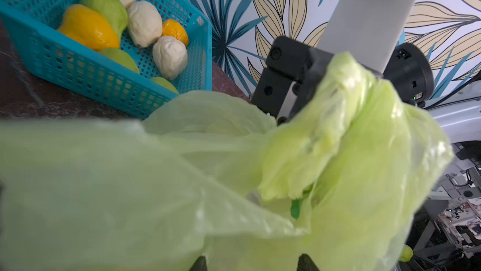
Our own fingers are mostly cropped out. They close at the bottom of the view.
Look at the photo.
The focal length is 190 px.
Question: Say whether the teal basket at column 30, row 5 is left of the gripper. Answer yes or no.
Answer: Yes.

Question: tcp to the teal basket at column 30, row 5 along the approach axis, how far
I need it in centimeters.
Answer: About 24.6 cm.

